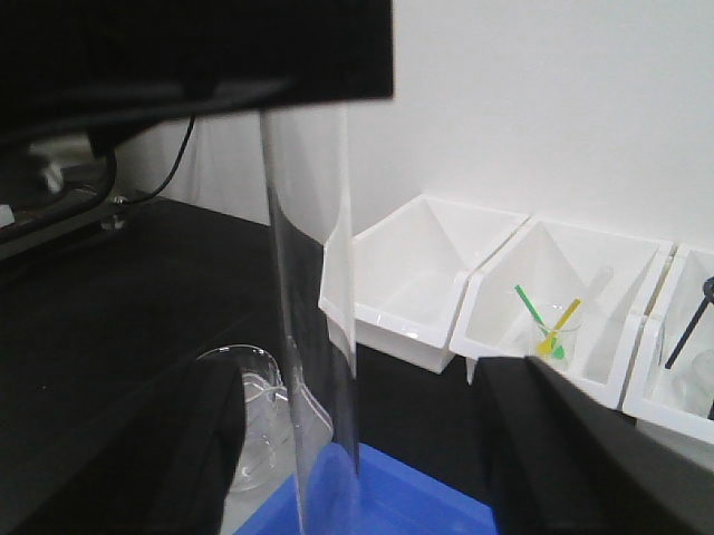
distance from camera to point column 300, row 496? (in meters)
approximately 0.159 meters
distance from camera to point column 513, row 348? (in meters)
approximately 0.643 meters
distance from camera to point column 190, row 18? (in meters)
approximately 0.073 meters
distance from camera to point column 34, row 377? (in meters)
approximately 0.633 meters
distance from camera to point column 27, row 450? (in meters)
approximately 0.531 meters
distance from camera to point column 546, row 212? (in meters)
approximately 0.682 meters
